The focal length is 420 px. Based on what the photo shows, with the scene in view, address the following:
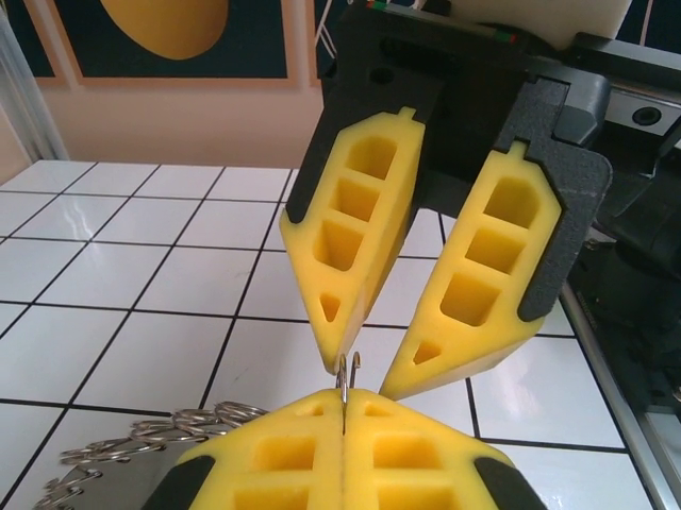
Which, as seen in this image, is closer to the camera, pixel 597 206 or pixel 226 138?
pixel 597 206

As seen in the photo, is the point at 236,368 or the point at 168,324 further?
the point at 168,324

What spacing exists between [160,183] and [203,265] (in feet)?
0.685

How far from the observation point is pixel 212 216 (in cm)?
51.5

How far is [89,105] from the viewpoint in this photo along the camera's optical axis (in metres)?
0.643

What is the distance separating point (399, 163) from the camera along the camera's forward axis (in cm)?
10.2

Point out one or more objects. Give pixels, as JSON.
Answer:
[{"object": "keyring", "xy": [345, 374]}]

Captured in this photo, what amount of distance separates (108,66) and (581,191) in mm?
695

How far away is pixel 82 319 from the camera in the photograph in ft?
1.252

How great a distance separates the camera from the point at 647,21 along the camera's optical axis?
0.502 m

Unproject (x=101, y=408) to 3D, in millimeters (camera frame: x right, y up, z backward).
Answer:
(-176, -113, -311)

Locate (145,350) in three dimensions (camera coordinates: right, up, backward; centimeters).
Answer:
(-16.3, -7.8, -35.3)

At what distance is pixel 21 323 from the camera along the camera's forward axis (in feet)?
1.238

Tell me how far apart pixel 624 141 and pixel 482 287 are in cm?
6.5

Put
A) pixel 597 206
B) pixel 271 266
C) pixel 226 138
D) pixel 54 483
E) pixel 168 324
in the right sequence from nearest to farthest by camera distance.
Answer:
pixel 597 206 < pixel 54 483 < pixel 168 324 < pixel 271 266 < pixel 226 138

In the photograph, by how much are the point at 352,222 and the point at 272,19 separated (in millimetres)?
547

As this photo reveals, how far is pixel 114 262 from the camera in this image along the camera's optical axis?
0.445 m

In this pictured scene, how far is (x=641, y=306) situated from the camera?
33.7 cm
